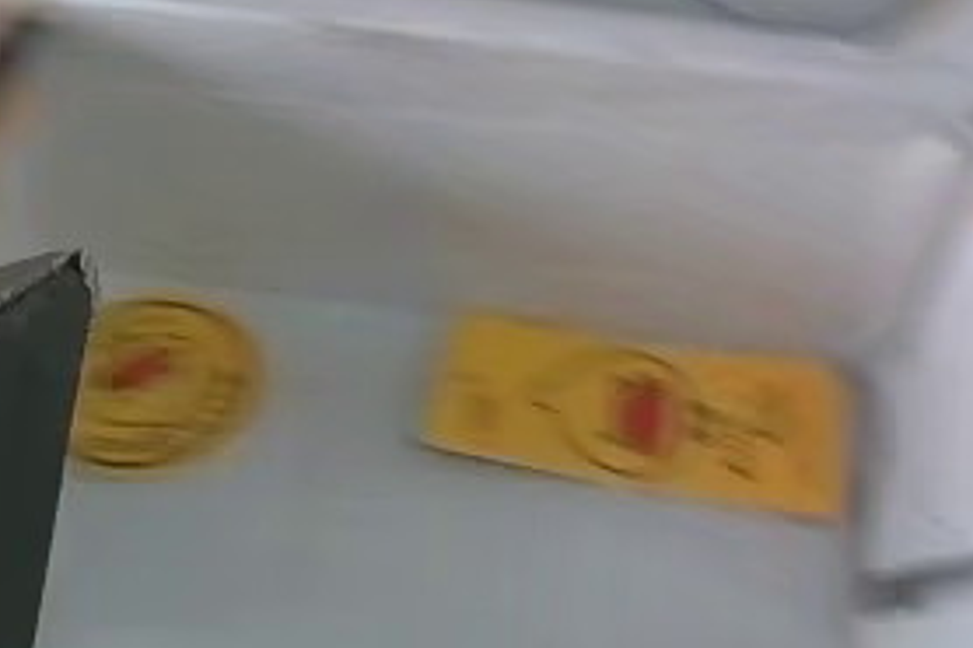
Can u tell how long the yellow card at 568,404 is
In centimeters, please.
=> 7.5
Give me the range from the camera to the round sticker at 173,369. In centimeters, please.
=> 25.1
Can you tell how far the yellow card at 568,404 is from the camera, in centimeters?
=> 25.1
